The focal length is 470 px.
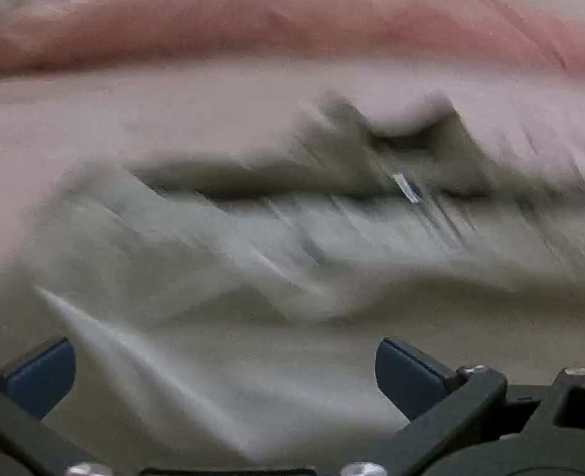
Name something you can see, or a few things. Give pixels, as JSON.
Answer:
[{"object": "rumpled grey-green garment", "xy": [281, 308]}]

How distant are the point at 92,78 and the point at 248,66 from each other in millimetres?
233

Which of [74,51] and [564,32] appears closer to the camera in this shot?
[74,51]

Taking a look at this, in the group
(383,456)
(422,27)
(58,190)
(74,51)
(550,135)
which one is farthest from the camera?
(422,27)

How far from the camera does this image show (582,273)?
12.13 inches

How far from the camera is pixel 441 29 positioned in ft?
2.717

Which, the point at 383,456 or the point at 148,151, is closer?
the point at 383,456

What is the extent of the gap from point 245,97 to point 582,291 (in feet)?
1.411

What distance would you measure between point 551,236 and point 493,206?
0.056 m

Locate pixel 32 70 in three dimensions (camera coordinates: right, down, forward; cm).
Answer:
(-42.5, -28.1, 65.9)

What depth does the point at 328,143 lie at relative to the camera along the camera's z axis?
389 millimetres

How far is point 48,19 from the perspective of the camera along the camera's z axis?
2.113 feet

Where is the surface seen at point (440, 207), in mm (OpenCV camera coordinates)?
(116, -23, 354)

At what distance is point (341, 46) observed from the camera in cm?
79.0

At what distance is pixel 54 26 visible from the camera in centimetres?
64.4

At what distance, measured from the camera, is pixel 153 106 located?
52.4 centimetres

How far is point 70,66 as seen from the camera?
677 millimetres

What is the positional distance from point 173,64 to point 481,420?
699 millimetres
